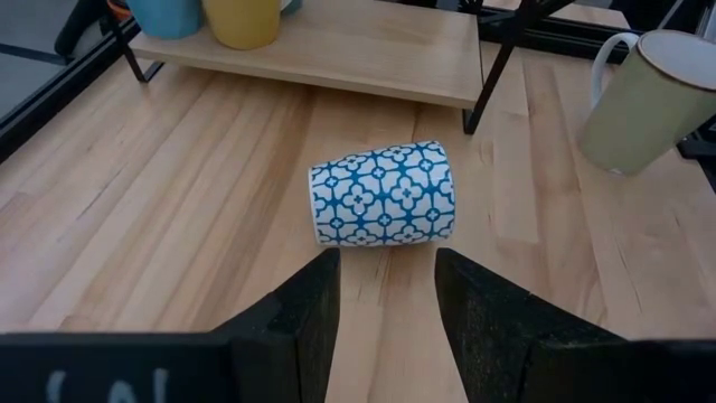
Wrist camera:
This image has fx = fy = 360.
nearer the camera, the blue-and-white patterned mug at (383, 209) or the cream mug at (649, 94):
The blue-and-white patterned mug
the blue-and-white patterned mug at (383, 209) actual length:
105 millimetres
the blue-and-white patterned mug at (383, 209) width:
75 millimetres
